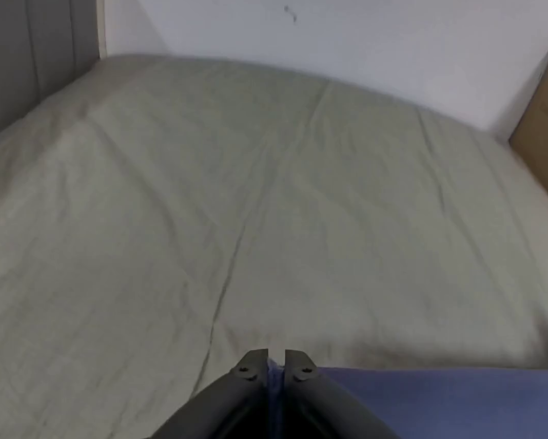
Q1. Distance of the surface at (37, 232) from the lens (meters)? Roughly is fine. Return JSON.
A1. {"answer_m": 0.27}

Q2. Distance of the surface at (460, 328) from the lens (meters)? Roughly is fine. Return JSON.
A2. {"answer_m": 0.27}

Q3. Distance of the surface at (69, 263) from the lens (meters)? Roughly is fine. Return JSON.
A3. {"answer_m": 0.25}

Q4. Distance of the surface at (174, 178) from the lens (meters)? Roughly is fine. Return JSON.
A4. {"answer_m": 0.36}

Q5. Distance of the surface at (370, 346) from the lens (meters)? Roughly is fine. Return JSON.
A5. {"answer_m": 0.25}

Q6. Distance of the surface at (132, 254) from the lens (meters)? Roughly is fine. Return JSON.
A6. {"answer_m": 0.27}

